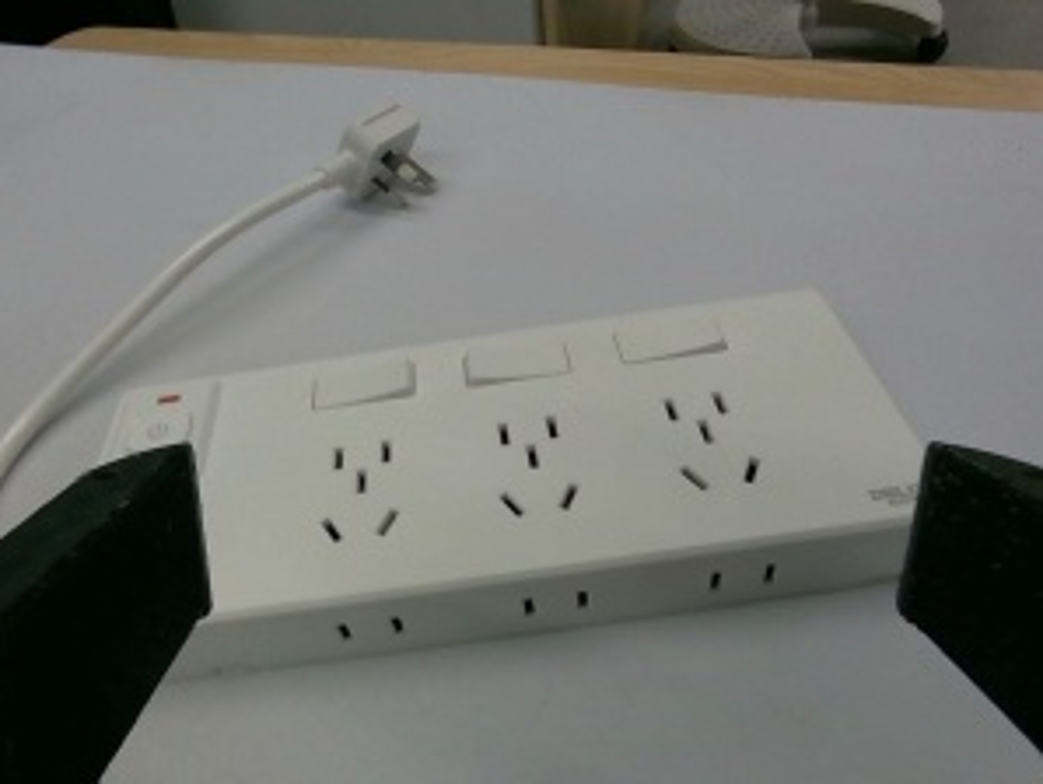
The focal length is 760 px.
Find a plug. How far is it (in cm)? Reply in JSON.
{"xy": [376, 166], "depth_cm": 32.1}
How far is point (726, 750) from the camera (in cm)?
16.2
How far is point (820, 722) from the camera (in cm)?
16.3
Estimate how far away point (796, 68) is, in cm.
42.5
